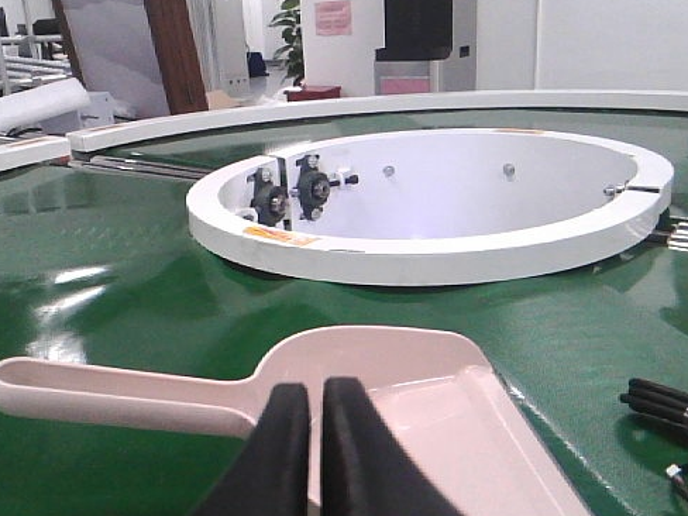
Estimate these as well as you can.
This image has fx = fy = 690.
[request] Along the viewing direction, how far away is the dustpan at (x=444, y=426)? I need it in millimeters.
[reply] 425 mm
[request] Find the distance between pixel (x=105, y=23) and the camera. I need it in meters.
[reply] 2.084 m
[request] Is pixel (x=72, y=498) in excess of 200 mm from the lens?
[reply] yes
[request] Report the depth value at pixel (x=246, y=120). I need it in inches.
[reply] 65.1 in
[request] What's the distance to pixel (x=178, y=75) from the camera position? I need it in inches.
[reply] 79.3 in
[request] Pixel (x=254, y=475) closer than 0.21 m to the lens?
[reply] yes
